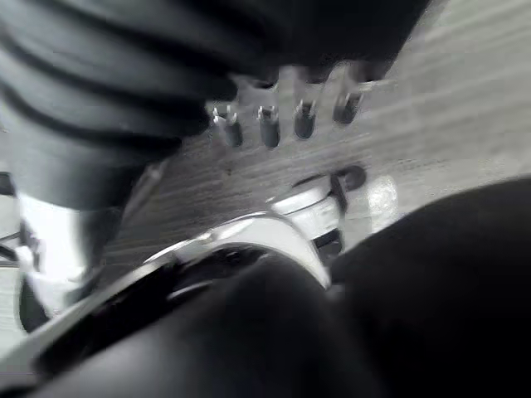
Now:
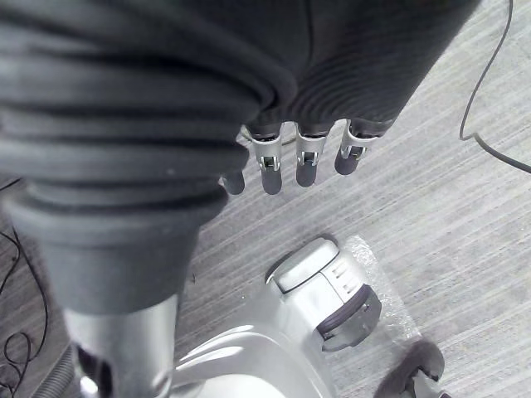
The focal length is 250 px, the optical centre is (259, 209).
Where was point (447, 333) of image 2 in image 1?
hidden
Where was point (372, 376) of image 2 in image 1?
hidden
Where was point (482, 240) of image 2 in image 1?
hidden
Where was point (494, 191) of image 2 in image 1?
out of view
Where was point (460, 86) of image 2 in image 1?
out of view
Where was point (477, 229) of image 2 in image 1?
hidden
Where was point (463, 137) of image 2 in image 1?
out of view
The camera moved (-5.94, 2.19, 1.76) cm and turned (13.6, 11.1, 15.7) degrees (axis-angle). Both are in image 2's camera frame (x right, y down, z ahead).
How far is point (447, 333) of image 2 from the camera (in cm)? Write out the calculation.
Match in image 1: hidden, so can't triangulate
Depth by eye ≈ 51.6 cm
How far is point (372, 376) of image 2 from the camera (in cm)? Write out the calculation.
Match in image 1: hidden, so can't triangulate
Depth by eye ≈ 53.5 cm
